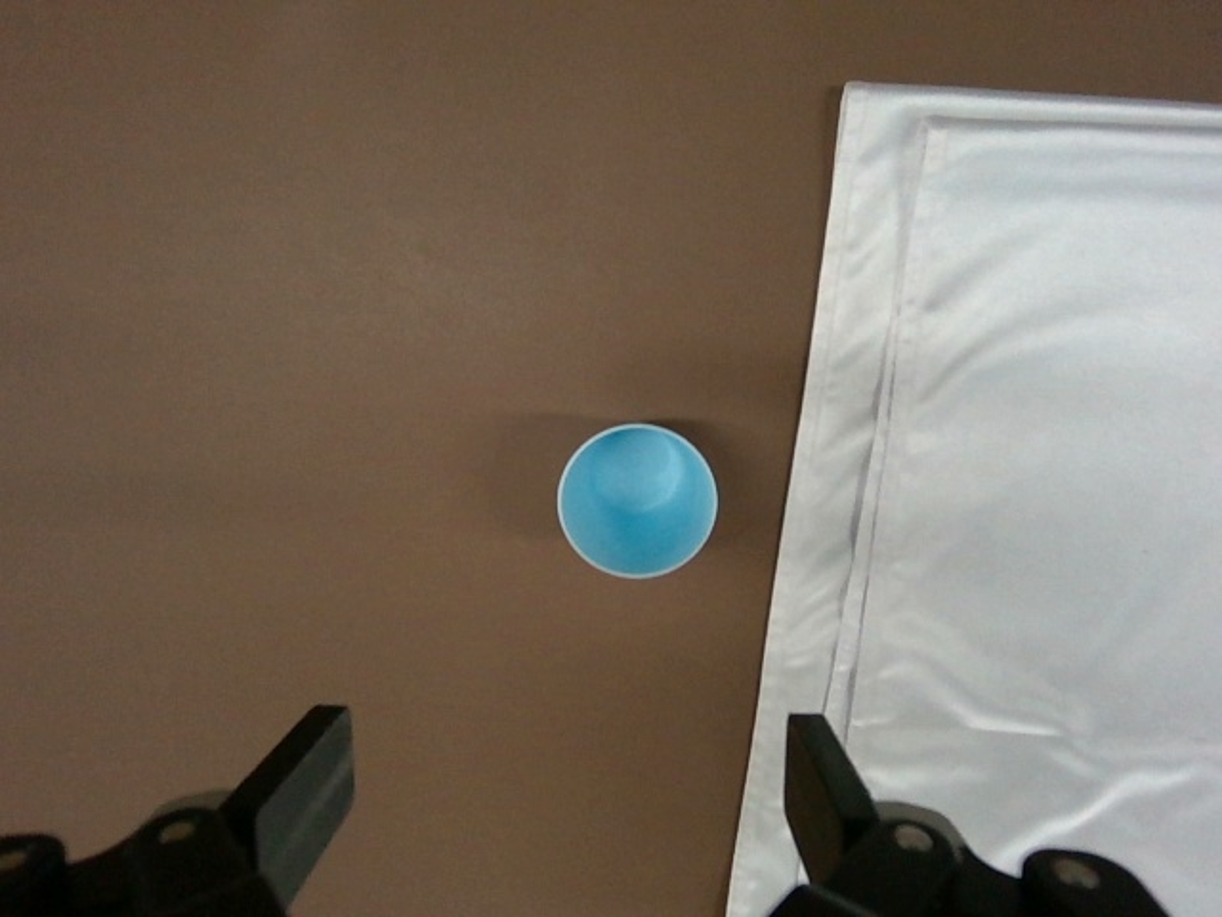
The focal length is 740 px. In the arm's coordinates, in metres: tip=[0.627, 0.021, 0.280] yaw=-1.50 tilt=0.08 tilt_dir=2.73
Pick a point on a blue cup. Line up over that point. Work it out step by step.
Blue cup: pixel (638, 488)
Where the gripper would land: (616, 499)
Gap right in the picture ≈ 0.013 m
Gap up in the picture ≈ 0.006 m
Picture right, in the arm's axes = (cos(yaw), sin(yaw)) = (cos(-1.50), sin(-1.50)) = (0.071, -0.997)
Picture up, in the arm's axes = (-sin(yaw), cos(yaw)) = (0.997, 0.071)
Move = gap right × picture right + gap up × picture up = 0.013 × (0.071, -0.997) + 0.006 × (0.997, 0.071) = (0.007, -0.013) m
Target = tip + move = (0.627, 0.021) + (0.007, -0.013) = (0.634, 0.008) m
Length of the move = √(0.007² + (-0.013)²) = 0.015 m
Lined up already (within 0.02 m)? 0.015 < 0.02, so yes
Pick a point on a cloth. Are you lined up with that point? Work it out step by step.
Cloth: pixel (999, 577)
Where the gripper would land: (616, 499)
Gap right in the picture ≈ 0.229 m
Gap up in the picture ≈ -0.052 m
Picture right, in the arm's axes = (cos(yaw), sin(yaw)) = (cos(-1.50), sin(-1.50)) = (0.071, -0.997)
Picture up, in the arm's axes = (-sin(yaw), cos(yaw)) = (0.997, 0.071)
Move = gap right × picture right + gap up × picture up = 0.229 × (0.071, -0.997) + (-0.052) × (0.997, 0.071) = (-0.036, -0.232) m
Target = tip + move = (0.627, 0.021) + (-0.036, -0.232) = (0.591, -0.211) m
Length of the move = √((-0.036)² + (-0.232)²) = 0.235 m
Lined up (within 0.02 m)? 0.235 ≥ 0.02, so no
